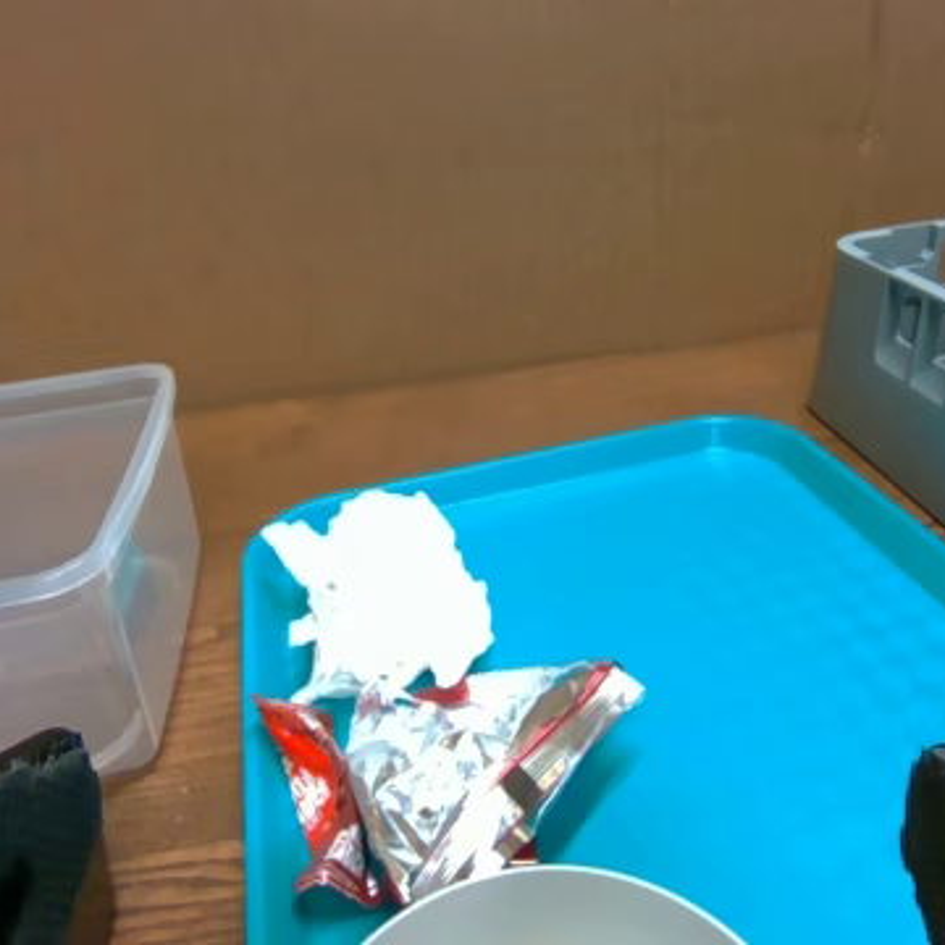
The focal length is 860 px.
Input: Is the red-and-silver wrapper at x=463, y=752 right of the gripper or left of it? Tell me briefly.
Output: My answer: left.
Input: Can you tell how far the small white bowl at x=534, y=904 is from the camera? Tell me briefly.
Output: Approximately 21.6 cm.
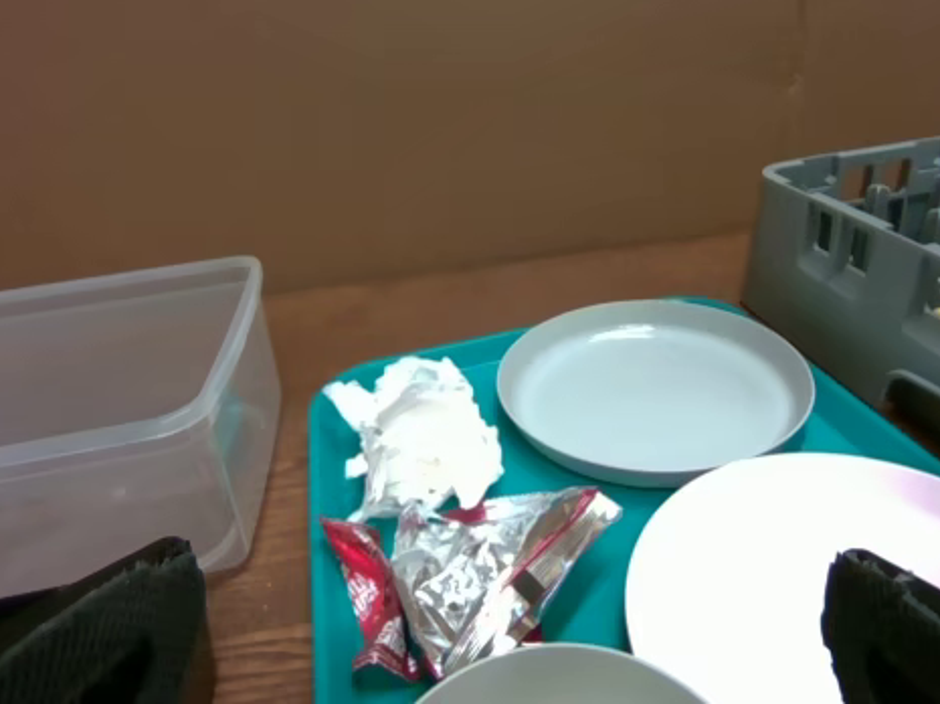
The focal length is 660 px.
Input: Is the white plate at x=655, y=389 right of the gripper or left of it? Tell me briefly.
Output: My answer: right.
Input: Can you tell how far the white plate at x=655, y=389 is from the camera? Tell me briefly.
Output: Approximately 41.9 cm.
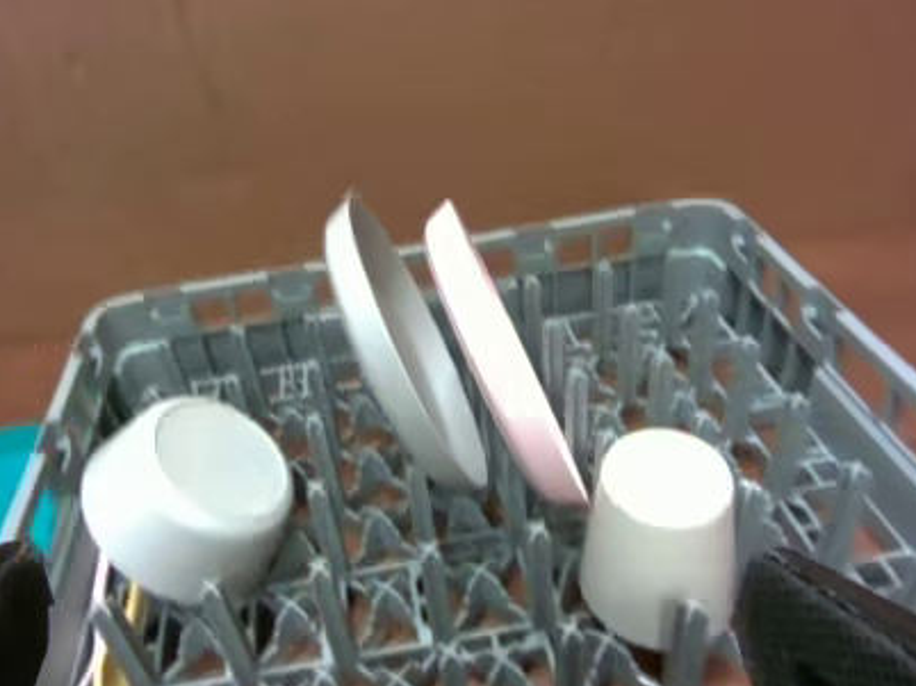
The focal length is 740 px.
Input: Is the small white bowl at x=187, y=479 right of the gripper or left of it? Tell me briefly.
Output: My answer: left.
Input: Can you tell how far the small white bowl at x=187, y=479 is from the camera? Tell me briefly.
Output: Approximately 37.6 cm.
